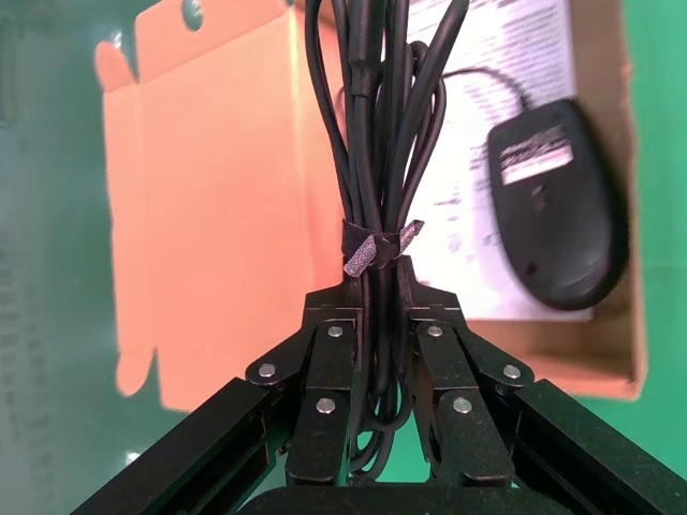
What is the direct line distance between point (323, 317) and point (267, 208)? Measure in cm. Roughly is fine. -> 20
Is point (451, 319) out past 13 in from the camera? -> No
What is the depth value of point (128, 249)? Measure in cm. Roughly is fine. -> 43
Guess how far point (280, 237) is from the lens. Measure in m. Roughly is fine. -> 0.31
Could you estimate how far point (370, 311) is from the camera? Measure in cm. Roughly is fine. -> 15
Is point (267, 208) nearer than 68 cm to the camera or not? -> Yes
